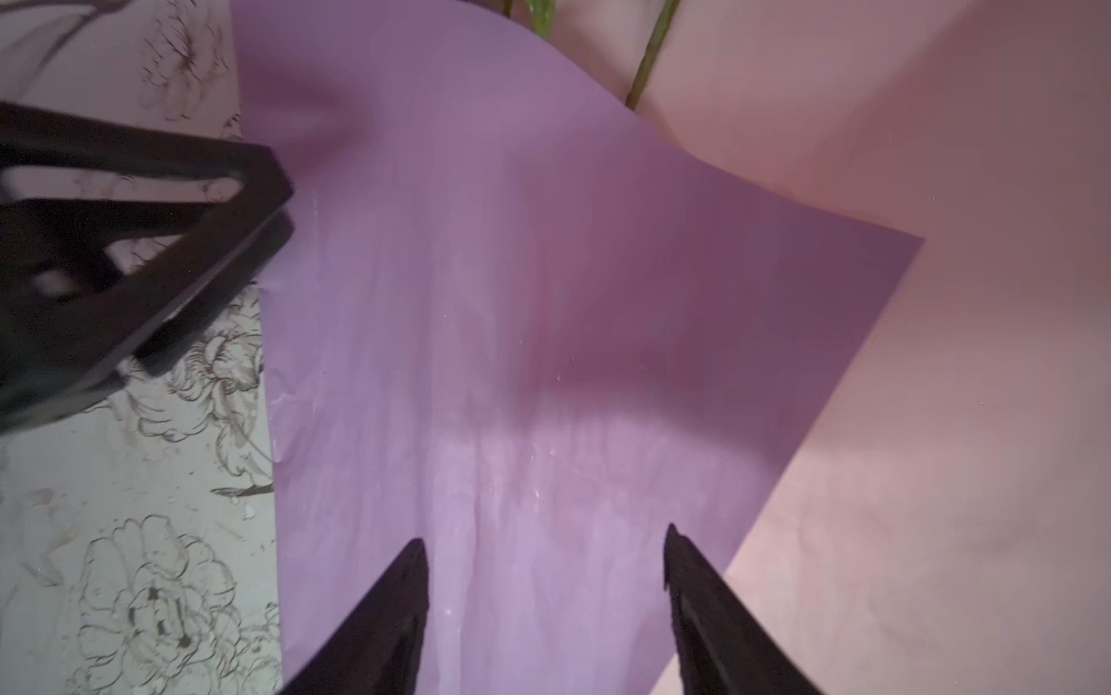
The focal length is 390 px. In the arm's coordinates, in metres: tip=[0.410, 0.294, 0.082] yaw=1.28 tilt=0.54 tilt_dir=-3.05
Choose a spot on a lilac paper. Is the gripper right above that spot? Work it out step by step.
Lilac paper: pixel (565, 329)
Where the gripper would land: (576, 475)
Gap right in the image ≈ -0.004 m
Gap up in the image ≈ 0.056 m
Image right, in the arm's axes = (cos(yaw), sin(yaw)) = (cos(1.28), sin(1.28)) = (0.287, 0.958)
Image up, in the arm's axes = (-sin(yaw), cos(yaw)) = (-0.958, 0.287)
Move = gap right * image right + gap up * image up = -0.004 * (0.287, 0.958) + 0.056 * (-0.958, 0.287) = (-0.055, 0.012) m
New position = tip + move = (0.410, 0.294) + (-0.055, 0.012) = (0.355, 0.306) m
Length of the move = sqrt((-0.055)^2 + 0.012^2) = 0.056 m
Lined up (within 0.02 m)? 0.056 >= 0.02, so no
